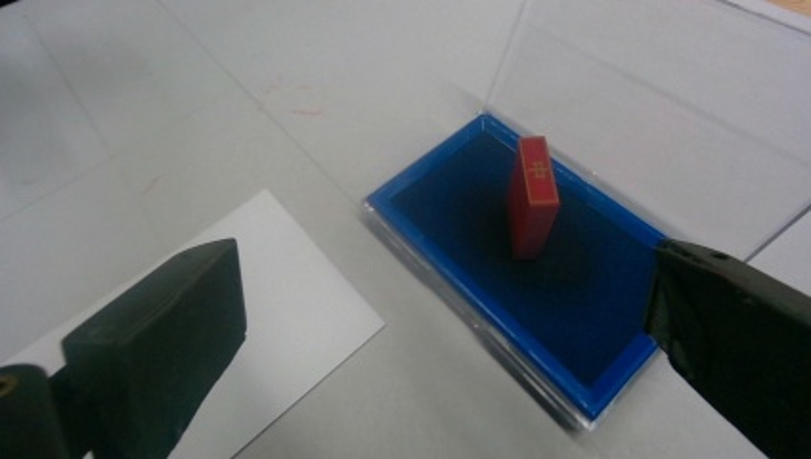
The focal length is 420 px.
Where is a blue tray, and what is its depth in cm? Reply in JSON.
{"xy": [450, 205], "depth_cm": 19.8}
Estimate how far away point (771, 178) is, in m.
0.208
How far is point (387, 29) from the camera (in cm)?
30.0
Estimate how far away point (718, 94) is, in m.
0.239
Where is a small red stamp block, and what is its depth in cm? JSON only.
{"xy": [530, 196], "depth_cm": 14.6}
